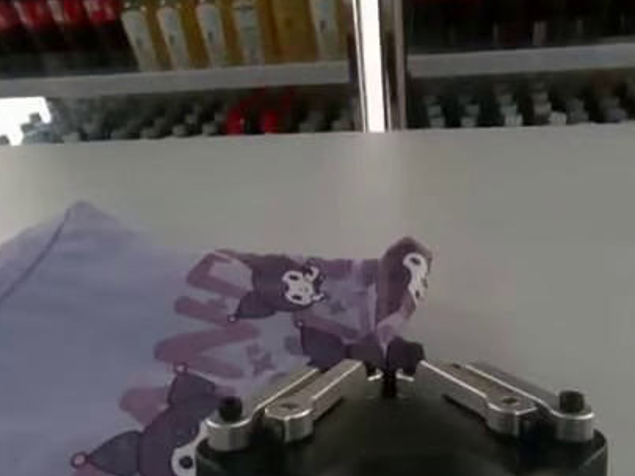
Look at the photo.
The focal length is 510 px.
Range to the spot at pixel (x=52, y=431)? Roughly is fine.
0.23 m.
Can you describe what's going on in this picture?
A gripper is positioned at a piece of light purple fabric printed with dark-hooded cartoon characters, lying on a pale surface. Part of the fabric is bunched up just beyond the gripper. Behind it are shelves lined with bottles, some holding yellowish drinks and others dark ones with red labels.
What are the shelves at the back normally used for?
They are normally used for storing and displaying bottled drinks.
depth of the spot at pixel (x=203, y=295)
Roughly is fine.
0.28 m.
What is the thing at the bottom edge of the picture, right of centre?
It is a black gripper with silver metal finger linkages.
